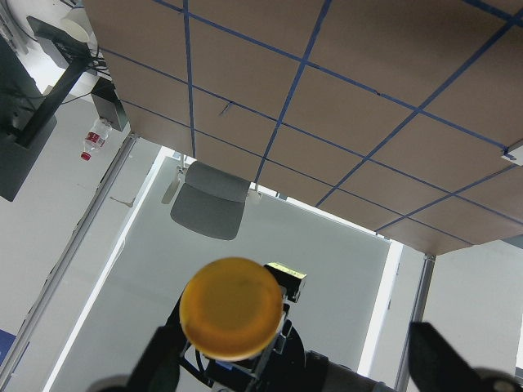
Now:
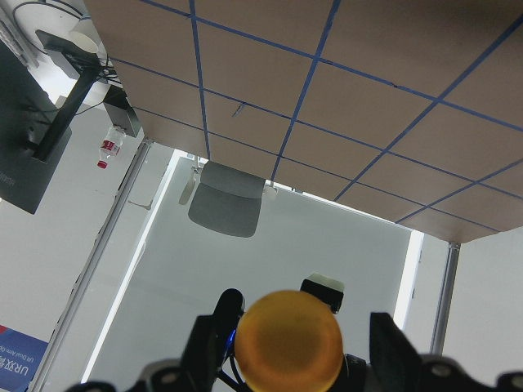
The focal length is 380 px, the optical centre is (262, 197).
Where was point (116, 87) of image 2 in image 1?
[105, 80]
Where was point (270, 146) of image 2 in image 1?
[255, 148]
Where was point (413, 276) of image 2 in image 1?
[390, 287]
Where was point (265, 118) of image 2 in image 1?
[252, 118]
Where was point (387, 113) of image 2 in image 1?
[370, 120]
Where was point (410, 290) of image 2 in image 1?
[386, 302]
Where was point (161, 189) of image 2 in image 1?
[144, 187]
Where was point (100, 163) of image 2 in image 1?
[83, 155]
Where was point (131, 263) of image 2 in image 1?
[109, 260]
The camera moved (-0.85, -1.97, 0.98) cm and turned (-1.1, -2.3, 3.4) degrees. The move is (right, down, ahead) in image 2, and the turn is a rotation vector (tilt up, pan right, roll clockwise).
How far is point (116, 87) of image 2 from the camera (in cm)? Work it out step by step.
Same point in image 1: (105, 80)
Lens distortion: small
Corrected for the turn = (105, 80) rotated by (1.1, 2.3, -3.4) degrees = (115, 83)
Parallax in y = 83 - 87 = -4 px, too small to triangulate
Depth ≈ 122.1 cm
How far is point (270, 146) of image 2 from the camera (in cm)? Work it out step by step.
Same point in image 1: (255, 148)
Lens distortion: small
Corrected for the turn = (255, 148) rotated by (1.1, 2.3, -3.4) degrees = (267, 141)
Parallax in y = 141 - 146 = -5 px, too small to triangulate
Depth ≈ 112.0 cm
